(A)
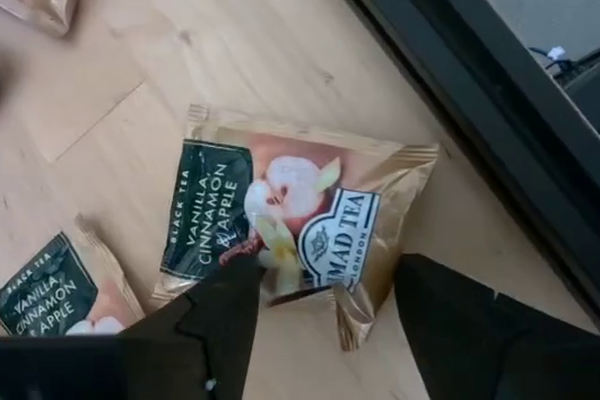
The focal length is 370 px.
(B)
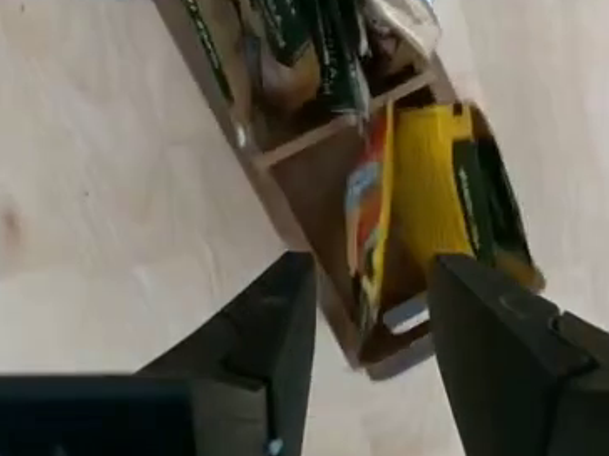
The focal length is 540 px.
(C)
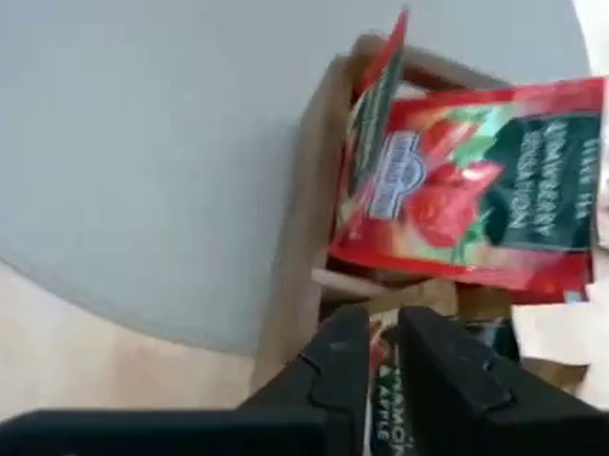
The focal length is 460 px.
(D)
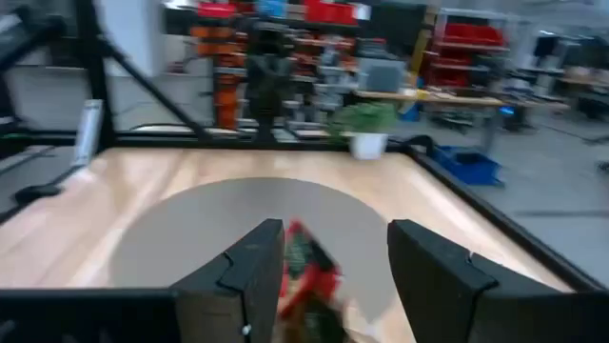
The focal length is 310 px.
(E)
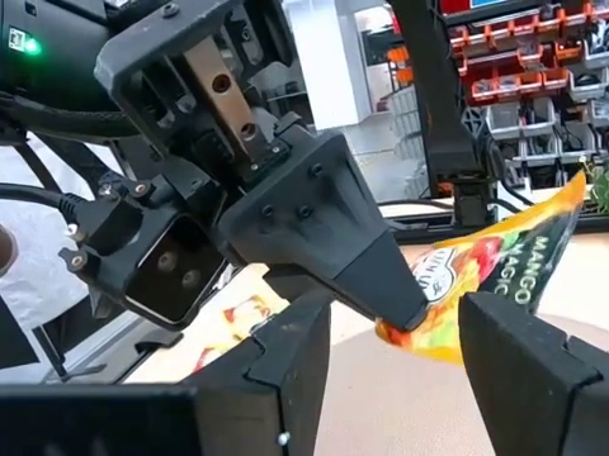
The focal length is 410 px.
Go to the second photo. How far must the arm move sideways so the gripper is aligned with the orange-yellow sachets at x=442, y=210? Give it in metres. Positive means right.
+0.025
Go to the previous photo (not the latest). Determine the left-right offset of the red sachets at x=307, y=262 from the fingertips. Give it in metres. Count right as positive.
-0.010
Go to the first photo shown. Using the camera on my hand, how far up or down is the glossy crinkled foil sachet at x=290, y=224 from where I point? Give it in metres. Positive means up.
+0.017
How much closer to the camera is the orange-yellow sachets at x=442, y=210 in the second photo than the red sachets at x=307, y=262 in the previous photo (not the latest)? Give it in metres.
0.090
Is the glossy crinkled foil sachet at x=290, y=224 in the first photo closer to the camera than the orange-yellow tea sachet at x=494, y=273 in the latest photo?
yes
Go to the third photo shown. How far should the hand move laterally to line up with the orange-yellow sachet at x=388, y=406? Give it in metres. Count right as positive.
+0.002
